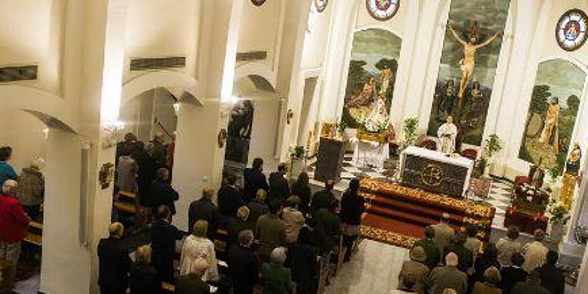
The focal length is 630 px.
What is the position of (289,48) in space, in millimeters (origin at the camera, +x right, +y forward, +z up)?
(-100, 14762, 2319)

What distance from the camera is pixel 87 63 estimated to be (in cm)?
874

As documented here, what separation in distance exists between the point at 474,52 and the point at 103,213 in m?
14.1

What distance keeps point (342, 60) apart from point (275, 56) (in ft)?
18.8

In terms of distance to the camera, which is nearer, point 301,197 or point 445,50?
point 301,197

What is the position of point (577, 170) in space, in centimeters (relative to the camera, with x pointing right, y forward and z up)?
(729, 1555, -59)

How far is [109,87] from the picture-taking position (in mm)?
8909

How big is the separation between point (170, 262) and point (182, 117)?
13.2ft

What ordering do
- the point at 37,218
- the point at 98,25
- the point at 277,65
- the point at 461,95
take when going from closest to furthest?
1. the point at 98,25
2. the point at 37,218
3. the point at 277,65
4. the point at 461,95

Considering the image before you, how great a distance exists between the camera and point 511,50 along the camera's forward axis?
1925 centimetres

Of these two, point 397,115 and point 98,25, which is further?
point 397,115

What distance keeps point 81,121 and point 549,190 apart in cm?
1237

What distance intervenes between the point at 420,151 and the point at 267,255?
27.8ft

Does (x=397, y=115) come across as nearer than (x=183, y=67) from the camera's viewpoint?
No

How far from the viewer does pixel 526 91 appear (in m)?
19.1

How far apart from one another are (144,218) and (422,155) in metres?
7.82

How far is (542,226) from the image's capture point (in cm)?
1501

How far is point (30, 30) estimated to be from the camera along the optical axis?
8066 mm

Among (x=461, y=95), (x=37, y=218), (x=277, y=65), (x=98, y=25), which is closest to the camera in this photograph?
(x=98, y=25)

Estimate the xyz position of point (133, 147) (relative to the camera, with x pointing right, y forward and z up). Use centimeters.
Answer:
(-322, 1296, 0)

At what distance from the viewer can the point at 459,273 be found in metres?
8.17

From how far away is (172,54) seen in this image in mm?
10991

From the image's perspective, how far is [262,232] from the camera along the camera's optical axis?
9324mm
